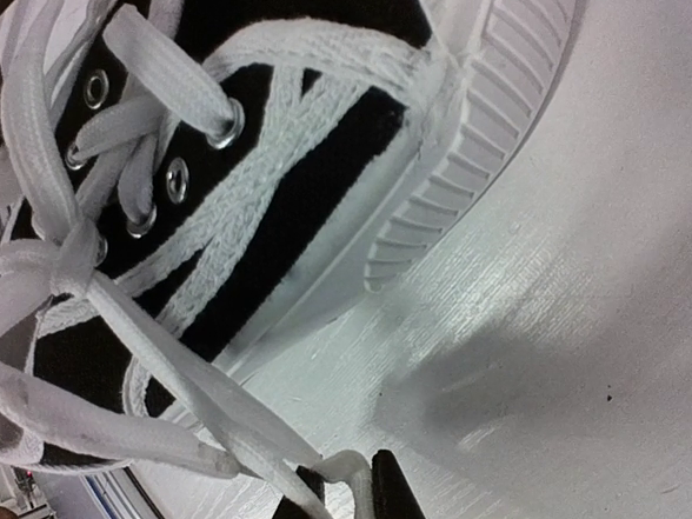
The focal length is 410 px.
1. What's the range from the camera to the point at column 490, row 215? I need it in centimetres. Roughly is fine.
Around 8 centimetres
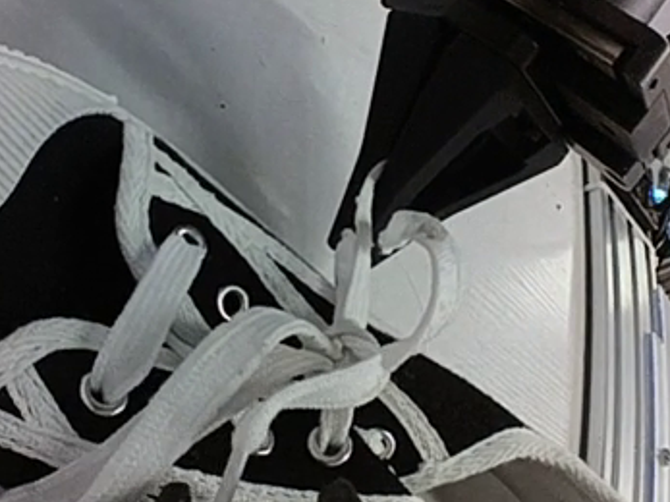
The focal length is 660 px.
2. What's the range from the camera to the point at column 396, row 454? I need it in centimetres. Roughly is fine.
Around 13 centimetres
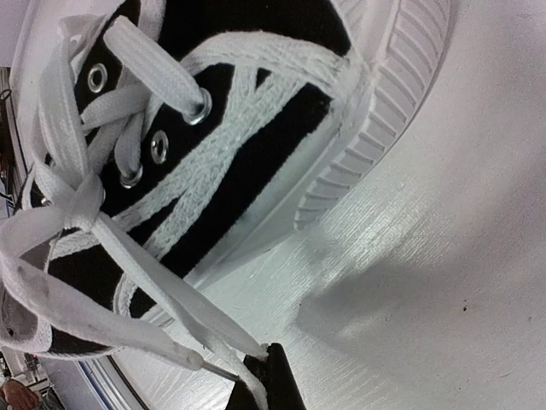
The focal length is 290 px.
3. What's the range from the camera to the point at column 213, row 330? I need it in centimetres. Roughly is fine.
Around 7 centimetres
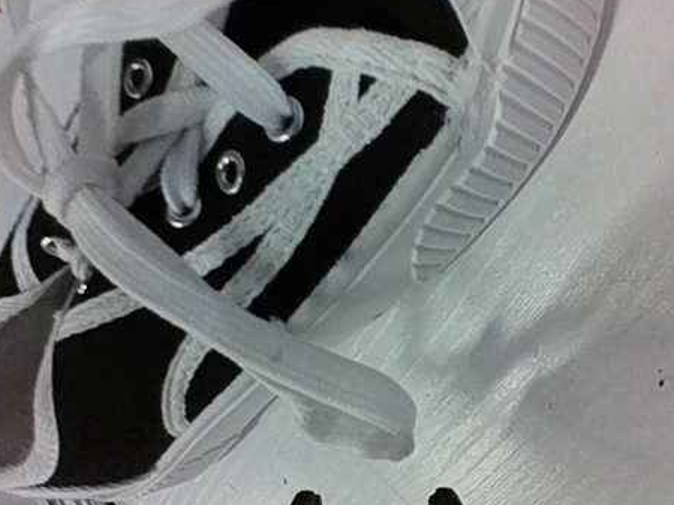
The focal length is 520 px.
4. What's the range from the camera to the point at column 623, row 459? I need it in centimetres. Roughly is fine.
Around 10 centimetres
